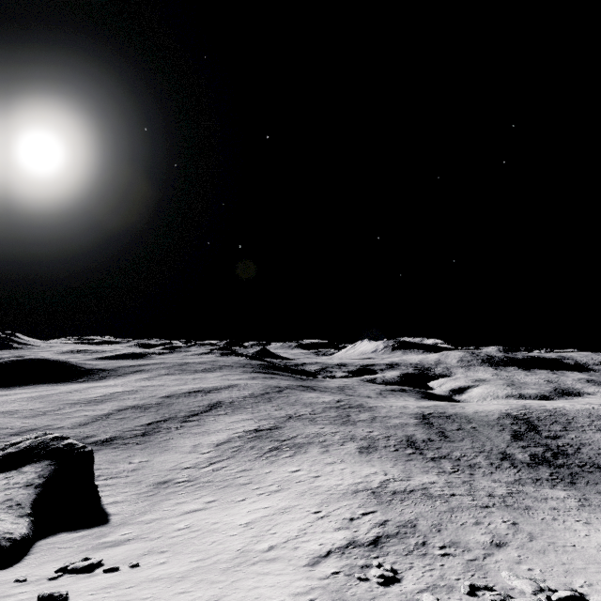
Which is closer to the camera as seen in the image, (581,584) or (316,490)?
(581,584)

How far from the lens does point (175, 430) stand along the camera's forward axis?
167 feet

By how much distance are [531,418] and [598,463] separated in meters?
21.0

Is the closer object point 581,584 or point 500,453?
point 581,584

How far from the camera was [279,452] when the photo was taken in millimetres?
39281

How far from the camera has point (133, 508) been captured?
25438 millimetres

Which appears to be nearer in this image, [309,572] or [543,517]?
[309,572]

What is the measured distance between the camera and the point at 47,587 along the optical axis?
528 inches

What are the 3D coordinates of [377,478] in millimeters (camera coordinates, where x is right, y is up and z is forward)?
(7436, -17081, 28844)

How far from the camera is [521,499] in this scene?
26.3m

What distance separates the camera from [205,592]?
40.4 feet

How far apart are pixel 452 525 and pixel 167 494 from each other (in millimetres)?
24421

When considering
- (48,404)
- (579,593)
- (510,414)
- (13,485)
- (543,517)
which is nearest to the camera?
(579,593)

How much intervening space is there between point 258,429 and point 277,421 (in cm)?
528

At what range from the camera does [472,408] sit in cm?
6819

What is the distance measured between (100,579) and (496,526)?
2312 cm

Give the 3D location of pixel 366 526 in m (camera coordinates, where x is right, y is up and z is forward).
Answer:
(4.24, -14.46, 19.23)

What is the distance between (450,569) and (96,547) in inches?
787

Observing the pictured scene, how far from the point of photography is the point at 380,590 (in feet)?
41.3

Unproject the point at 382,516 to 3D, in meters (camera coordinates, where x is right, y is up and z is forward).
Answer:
(5.66, -14.85, 20.70)

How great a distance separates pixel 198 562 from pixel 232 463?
22.2 meters

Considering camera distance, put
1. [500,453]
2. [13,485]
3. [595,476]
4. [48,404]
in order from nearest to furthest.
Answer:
1. [13,485]
2. [595,476]
3. [500,453]
4. [48,404]

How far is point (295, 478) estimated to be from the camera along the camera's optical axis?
29.6 m
